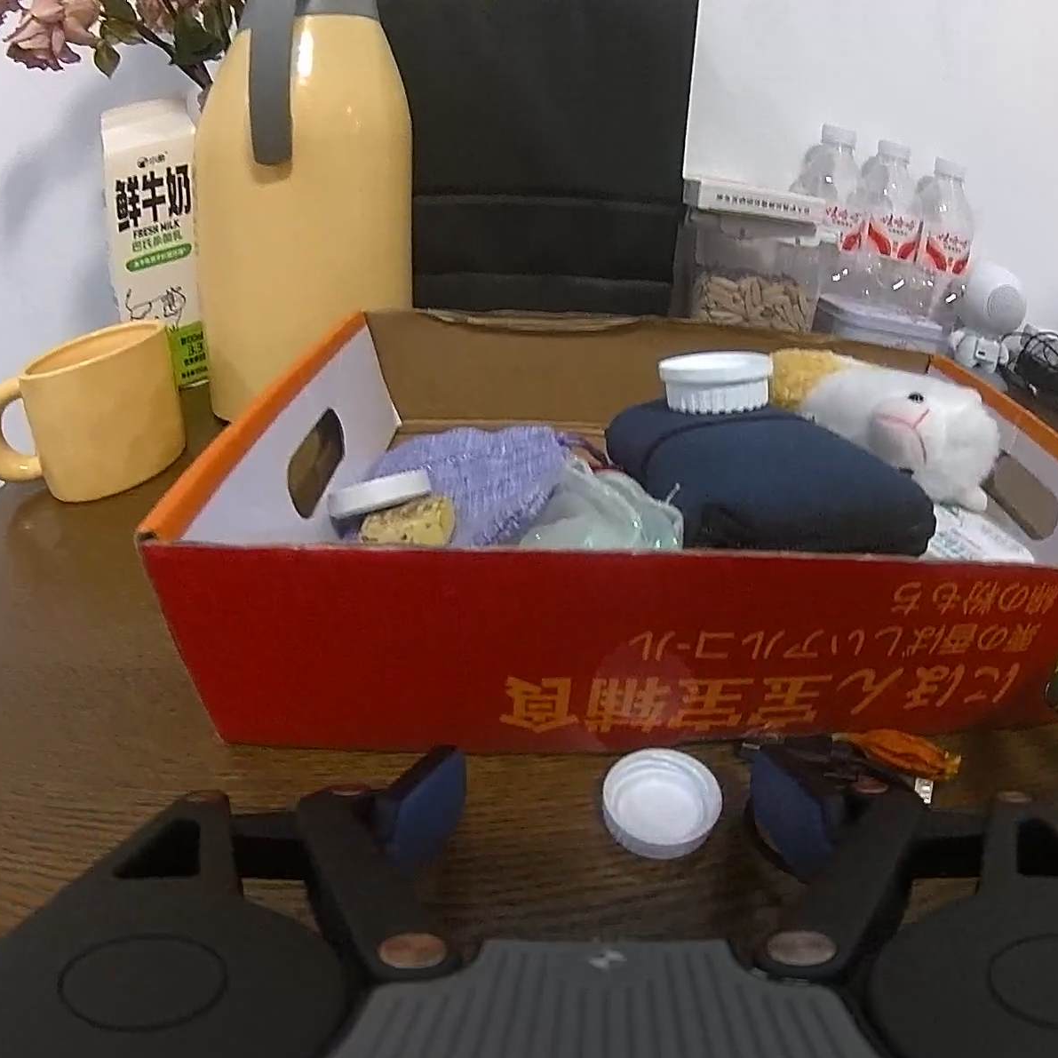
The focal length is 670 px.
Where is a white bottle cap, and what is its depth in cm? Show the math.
Pixel: (660, 802)
Endpoints: (601, 804), (722, 804)
Size in pixels = 722 − 601 = 121 px
True size ≈ 3.1 cm
Distance from the camera = focal length × true size ÷ size in pixels = 670 × 3.1 ÷ 121 = 17.2 cm
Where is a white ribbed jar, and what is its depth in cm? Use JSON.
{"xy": [716, 382], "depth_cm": 21.9}
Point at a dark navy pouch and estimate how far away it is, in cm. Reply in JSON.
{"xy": [783, 480], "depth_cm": 16.8}
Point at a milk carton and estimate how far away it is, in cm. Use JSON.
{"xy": [152, 213], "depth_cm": 32.5}
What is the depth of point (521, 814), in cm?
16.4
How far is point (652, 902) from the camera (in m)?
0.15
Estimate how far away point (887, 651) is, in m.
0.16
